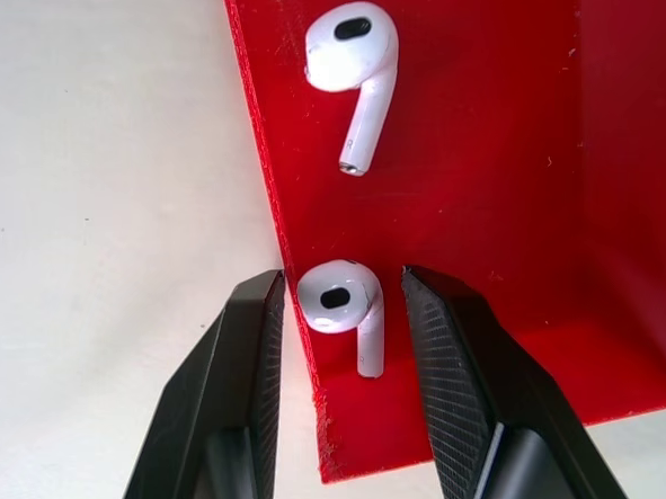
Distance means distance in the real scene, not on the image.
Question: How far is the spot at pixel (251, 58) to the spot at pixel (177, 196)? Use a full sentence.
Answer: Measured point to point, the spot at pixel (251, 58) and the spot at pixel (177, 196) are 3.5 cm apart.

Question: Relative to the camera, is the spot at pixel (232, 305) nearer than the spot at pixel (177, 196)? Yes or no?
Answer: yes

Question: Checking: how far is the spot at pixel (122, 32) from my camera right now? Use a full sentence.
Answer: From the viewpoint of this photo, the spot at pixel (122, 32) is 9.3 cm away.

